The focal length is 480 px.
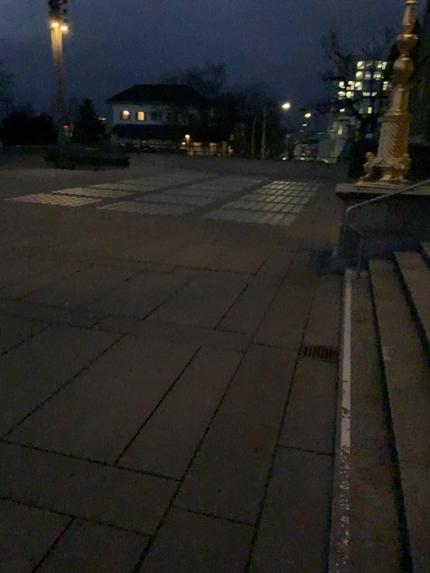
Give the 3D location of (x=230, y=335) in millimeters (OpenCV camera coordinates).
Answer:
(154, 518, 4445)

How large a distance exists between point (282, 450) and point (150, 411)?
0.90 metres

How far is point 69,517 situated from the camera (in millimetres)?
2258

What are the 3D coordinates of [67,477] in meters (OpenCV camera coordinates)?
(-0.78, 1.04, 2.52)

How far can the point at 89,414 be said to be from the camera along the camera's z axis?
3.10m

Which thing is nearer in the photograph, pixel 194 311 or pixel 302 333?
pixel 302 333

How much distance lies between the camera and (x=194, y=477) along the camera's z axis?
2.57m

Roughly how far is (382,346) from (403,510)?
5.87 ft

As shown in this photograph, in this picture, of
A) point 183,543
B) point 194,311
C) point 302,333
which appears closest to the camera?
point 183,543

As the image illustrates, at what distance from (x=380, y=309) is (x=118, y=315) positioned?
255 cm

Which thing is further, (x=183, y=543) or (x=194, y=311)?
(x=194, y=311)

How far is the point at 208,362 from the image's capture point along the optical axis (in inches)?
154

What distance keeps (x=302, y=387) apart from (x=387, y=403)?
719 millimetres

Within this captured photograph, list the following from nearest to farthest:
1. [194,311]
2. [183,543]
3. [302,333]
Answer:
[183,543]
[302,333]
[194,311]

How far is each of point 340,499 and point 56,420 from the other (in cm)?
176

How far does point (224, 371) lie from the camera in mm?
3768

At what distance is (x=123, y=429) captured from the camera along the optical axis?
2951 millimetres

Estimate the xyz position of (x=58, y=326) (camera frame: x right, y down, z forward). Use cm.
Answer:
(-145, 43, 444)

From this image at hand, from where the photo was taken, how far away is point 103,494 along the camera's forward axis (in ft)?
7.90

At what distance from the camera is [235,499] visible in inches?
95.1

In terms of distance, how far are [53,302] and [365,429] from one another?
342 cm

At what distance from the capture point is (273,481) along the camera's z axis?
256 centimetres
